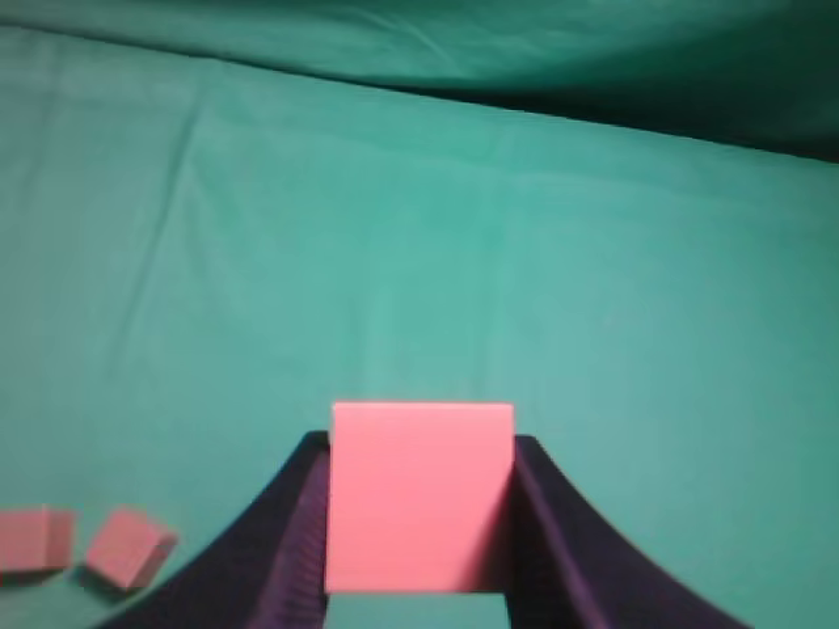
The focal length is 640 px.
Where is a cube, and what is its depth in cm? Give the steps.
Location: (421, 472)
Opposite edges: (417, 593), (421, 403)
Size in the image = √((421 − 417)² + (593 − 403)²) = 190 px
True size ≈ 3.0 cm
Distance = focal length × true size ÷ size in the image = 640 × 3.0 ÷ 190 = 10.1 cm
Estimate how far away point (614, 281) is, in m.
0.429
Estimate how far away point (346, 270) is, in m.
0.426
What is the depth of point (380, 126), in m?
0.471
